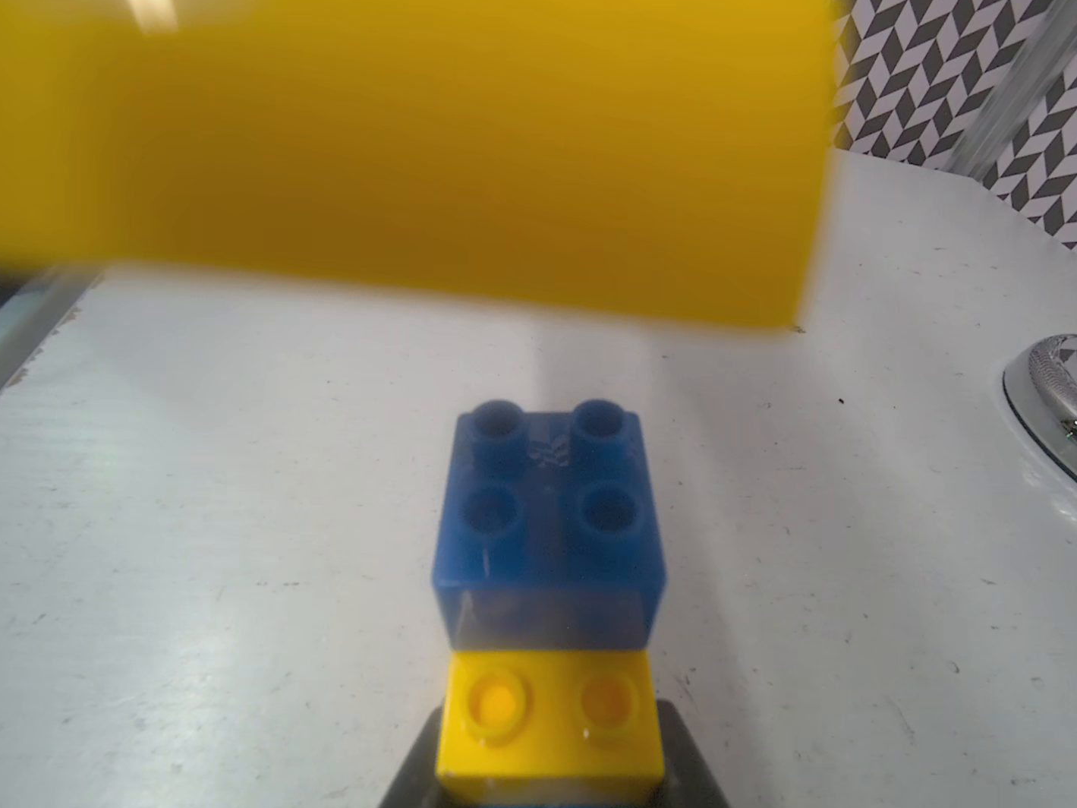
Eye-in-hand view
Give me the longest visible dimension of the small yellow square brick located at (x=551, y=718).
Around 1.2 inches.
